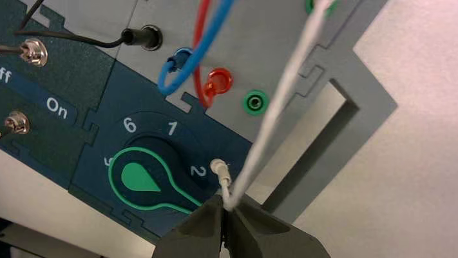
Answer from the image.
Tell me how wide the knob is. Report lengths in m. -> 0.044 m
